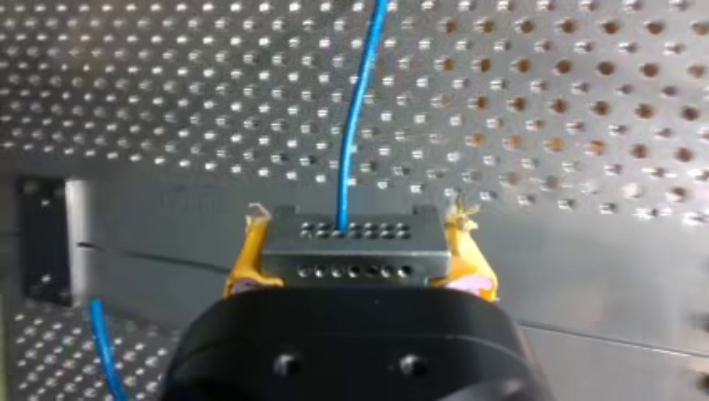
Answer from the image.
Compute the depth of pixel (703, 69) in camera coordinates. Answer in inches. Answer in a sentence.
The estimated depth of pixel (703, 69) from the camera is 9.4 inches.
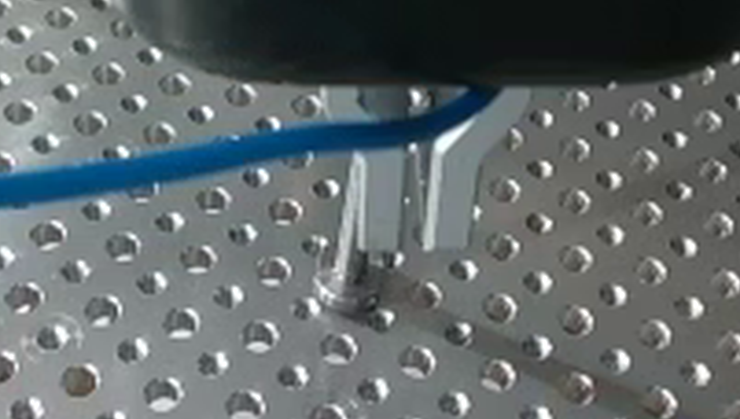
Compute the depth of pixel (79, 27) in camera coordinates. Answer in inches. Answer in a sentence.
The estimated depth of pixel (79, 27) from the camera is 13.3 inches.
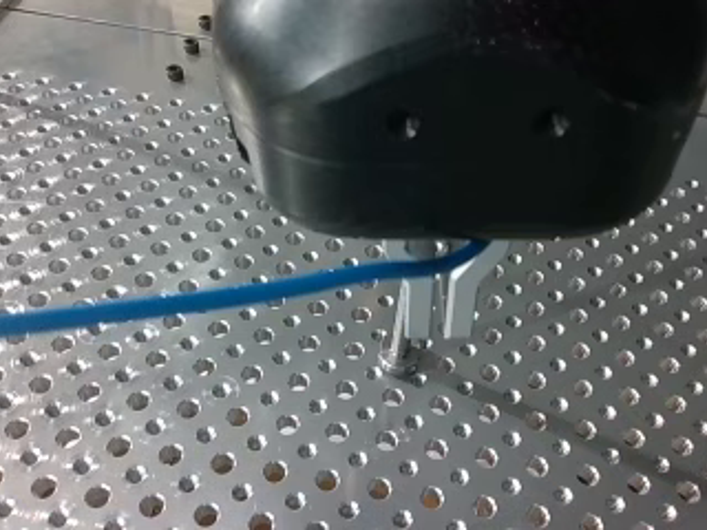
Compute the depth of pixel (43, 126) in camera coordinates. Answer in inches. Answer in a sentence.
The estimated depth of pixel (43, 126) from the camera is 14.9 inches.
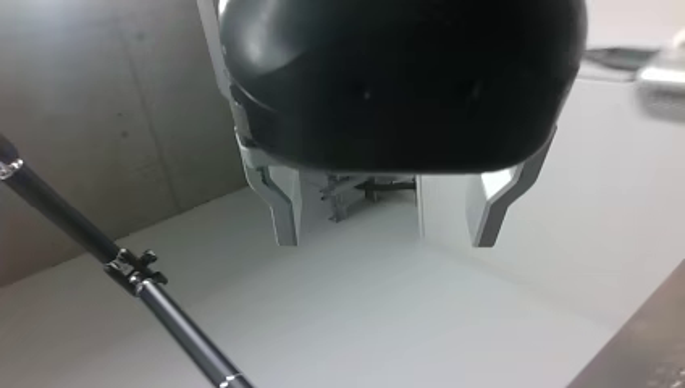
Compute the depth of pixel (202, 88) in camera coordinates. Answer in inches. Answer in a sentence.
The estimated depth of pixel (202, 88) from the camera is 102.5 inches.
